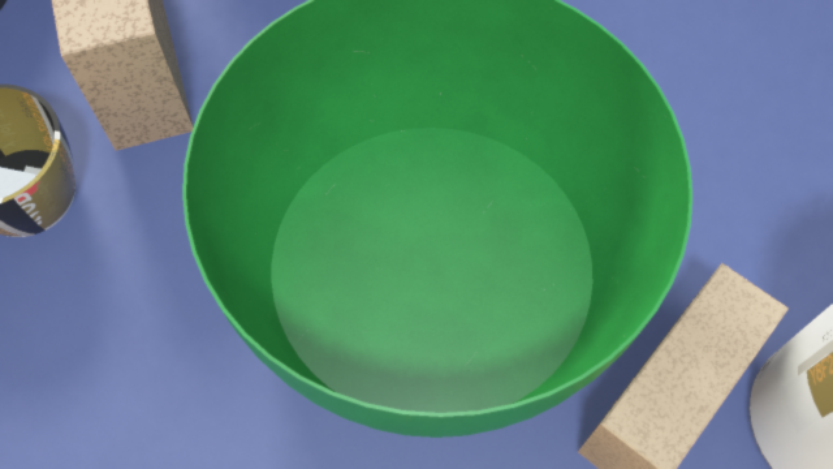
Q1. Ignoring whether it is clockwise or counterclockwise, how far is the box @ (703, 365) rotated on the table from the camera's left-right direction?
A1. 50°.

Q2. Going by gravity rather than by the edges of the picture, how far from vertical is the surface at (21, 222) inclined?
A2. 11°.

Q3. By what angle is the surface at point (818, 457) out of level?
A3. 90°.

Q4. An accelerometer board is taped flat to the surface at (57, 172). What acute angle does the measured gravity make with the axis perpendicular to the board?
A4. 85°.

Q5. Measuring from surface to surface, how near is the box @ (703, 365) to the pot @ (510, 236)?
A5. 0.010 m.

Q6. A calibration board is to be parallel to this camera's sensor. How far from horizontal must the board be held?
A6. 26°.

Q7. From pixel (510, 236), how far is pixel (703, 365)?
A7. 0.099 m.

